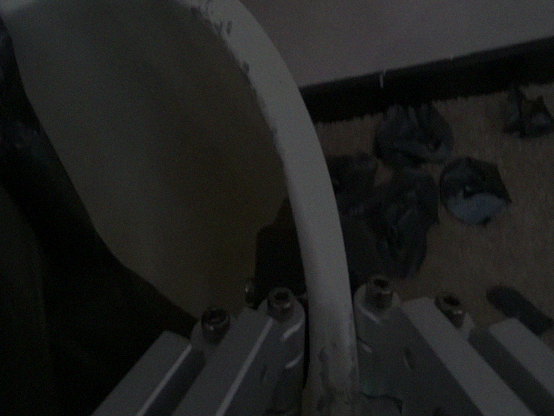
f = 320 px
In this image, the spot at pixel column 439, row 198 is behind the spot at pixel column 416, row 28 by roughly 5.7 cm.
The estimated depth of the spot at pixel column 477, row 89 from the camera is 39.2 cm.
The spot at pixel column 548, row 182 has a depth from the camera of 35.5 cm.
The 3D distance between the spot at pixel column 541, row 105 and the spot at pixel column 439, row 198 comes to 13.0 cm.
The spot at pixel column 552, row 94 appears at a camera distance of 37.4 cm.
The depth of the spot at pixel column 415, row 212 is 38.5 cm.
